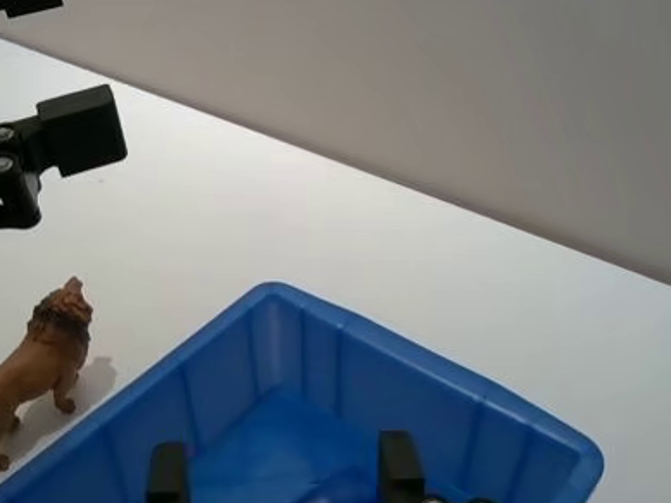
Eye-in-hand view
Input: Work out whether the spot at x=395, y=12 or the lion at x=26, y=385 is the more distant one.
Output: the spot at x=395, y=12
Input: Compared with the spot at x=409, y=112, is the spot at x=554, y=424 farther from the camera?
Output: no
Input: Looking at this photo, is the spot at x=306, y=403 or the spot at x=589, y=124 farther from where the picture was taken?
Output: the spot at x=589, y=124
